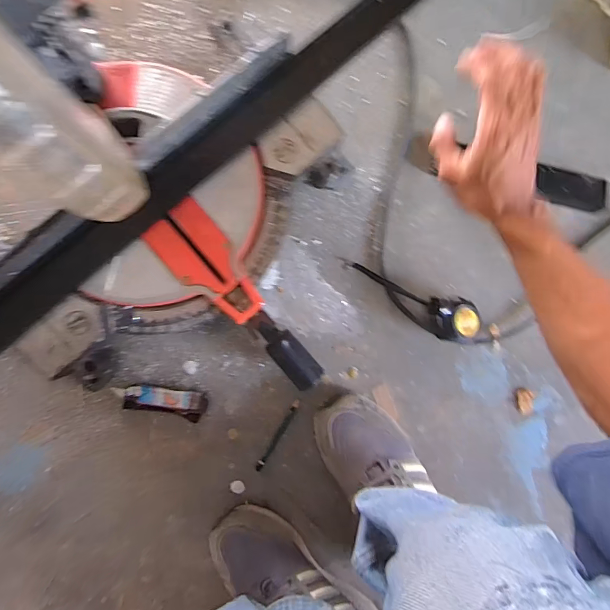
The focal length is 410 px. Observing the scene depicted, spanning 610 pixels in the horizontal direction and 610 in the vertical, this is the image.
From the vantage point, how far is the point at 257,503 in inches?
22.19

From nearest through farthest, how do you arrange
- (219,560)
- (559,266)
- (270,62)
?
(559,266), (270,62), (219,560)

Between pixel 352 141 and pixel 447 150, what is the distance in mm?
180

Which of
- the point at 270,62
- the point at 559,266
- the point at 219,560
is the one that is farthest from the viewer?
the point at 219,560

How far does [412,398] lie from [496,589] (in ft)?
1.37

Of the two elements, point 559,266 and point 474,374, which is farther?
point 474,374

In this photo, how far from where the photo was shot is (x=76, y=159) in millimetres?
180

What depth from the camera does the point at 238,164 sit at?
45.8 centimetres

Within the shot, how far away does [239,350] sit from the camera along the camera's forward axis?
1.812 feet

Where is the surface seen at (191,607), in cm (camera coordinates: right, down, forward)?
(-15.7, 41.7, 57.9)

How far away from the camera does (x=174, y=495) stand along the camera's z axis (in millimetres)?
558

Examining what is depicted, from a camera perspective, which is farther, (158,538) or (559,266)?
(158,538)

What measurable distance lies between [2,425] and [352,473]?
0.45m

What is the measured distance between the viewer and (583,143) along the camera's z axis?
56.7 centimetres

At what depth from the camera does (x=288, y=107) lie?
0.47 metres

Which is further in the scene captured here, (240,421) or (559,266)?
(240,421)

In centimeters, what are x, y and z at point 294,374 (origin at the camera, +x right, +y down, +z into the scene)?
(-1.3, 8.5, 50.5)

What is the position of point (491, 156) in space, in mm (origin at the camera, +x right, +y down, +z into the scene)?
(168, -134, 366)

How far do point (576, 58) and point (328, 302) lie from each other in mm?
477

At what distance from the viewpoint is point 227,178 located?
45.9 cm

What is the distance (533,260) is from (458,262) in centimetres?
17.9

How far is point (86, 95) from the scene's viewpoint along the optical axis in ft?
1.40

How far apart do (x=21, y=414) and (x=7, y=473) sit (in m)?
0.08
